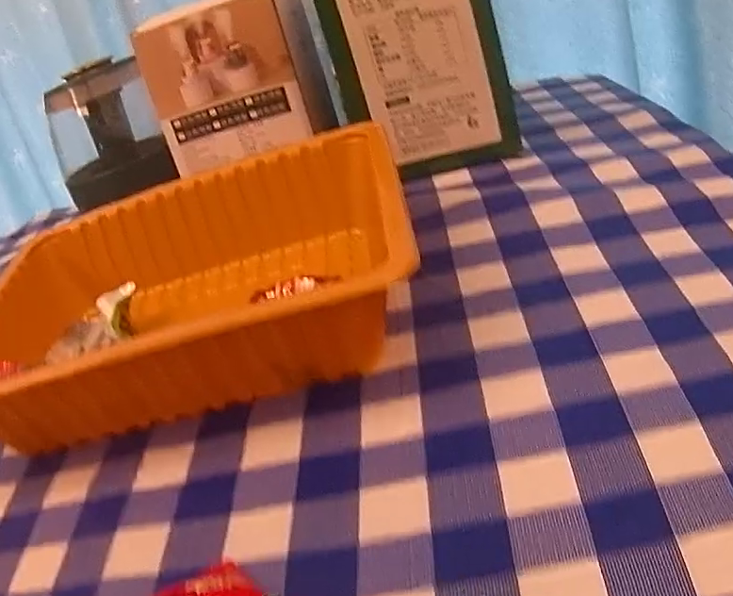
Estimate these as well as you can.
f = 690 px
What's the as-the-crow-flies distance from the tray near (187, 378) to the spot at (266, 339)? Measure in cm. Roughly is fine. ~5 cm
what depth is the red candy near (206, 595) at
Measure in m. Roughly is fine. ~0.20 m
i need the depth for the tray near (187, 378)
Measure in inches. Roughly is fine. ~13 in
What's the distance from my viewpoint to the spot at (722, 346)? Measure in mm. ~291 mm
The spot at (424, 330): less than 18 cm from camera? No
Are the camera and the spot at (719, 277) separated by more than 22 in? No
